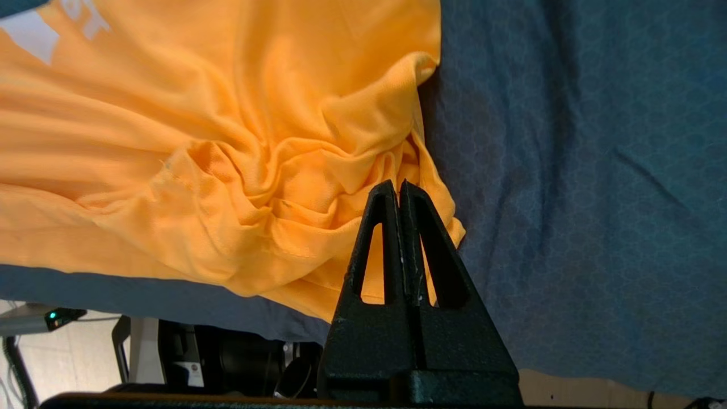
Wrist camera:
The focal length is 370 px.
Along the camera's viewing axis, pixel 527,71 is 0.155 m out.
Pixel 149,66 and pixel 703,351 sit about 0.300 m from each other.
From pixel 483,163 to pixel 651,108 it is 0.070 m.
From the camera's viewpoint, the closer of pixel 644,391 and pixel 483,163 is pixel 483,163.
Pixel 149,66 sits 0.175 m from the camera.
